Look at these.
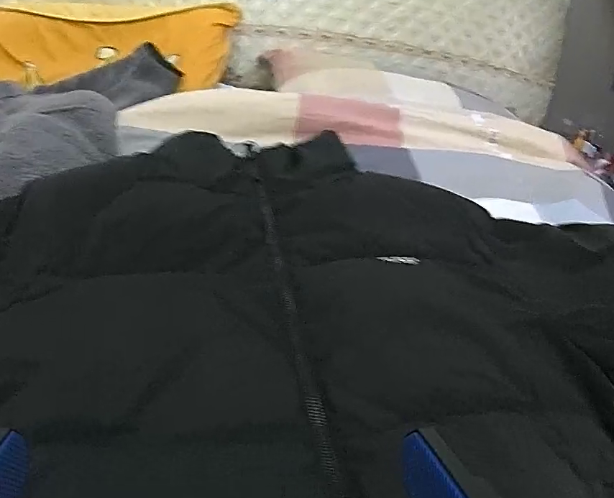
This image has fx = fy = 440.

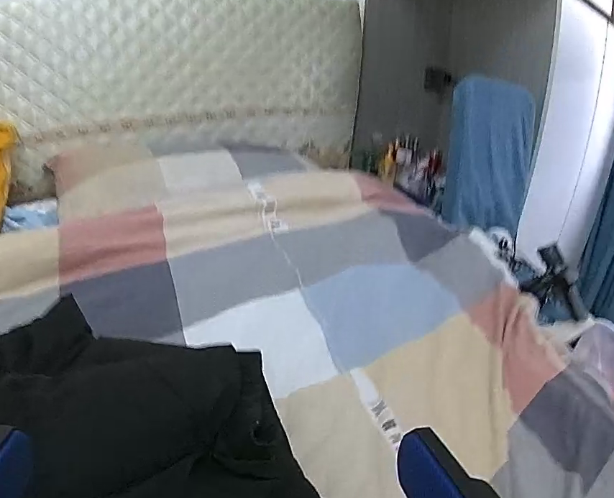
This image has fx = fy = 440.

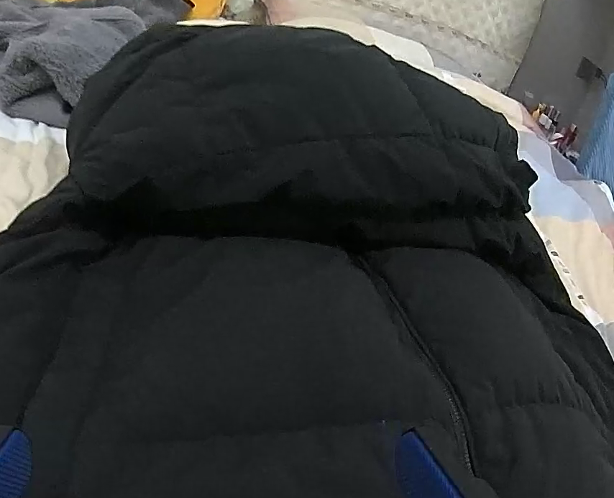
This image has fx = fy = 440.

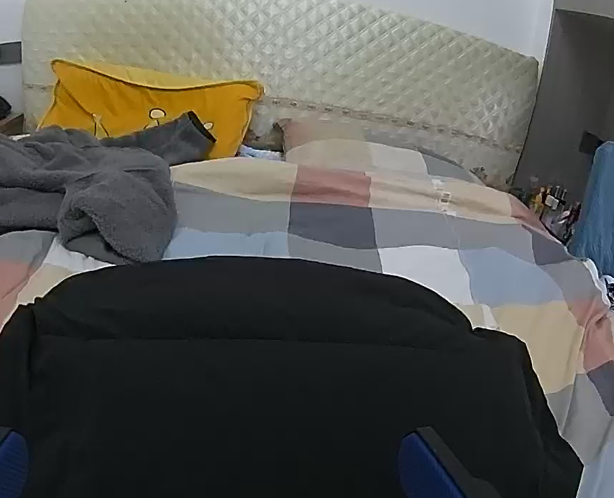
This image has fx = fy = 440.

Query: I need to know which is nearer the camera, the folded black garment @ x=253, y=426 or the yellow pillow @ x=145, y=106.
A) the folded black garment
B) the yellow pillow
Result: A
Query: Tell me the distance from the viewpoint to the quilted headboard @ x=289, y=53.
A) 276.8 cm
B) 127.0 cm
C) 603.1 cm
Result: B
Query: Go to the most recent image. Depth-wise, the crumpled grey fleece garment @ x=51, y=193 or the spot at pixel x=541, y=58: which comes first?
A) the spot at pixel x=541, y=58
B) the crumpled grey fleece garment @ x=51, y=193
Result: B
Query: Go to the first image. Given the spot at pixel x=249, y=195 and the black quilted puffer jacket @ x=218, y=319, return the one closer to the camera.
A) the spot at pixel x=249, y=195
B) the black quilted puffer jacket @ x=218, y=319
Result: B
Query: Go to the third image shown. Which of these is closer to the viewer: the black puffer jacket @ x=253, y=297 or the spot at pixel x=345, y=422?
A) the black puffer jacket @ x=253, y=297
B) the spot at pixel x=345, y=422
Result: B
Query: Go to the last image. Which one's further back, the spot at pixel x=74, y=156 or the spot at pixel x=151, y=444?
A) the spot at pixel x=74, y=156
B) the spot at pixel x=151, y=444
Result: A
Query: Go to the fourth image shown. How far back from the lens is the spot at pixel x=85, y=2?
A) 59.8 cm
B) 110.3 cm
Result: B
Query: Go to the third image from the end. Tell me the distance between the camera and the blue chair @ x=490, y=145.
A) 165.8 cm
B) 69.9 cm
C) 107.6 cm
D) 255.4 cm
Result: C
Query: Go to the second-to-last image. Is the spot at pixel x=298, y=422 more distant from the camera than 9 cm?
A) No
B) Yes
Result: B
